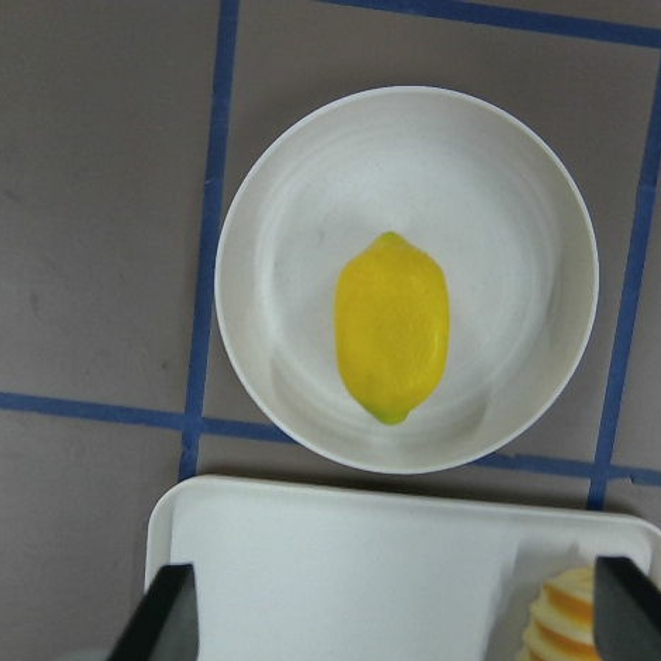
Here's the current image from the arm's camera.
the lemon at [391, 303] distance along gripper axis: 0.157 m.
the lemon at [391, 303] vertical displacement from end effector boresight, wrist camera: Up 0.057 m.
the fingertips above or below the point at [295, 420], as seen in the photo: Below.
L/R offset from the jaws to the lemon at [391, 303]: Right 0.011 m.
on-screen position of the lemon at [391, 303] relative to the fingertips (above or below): Above.
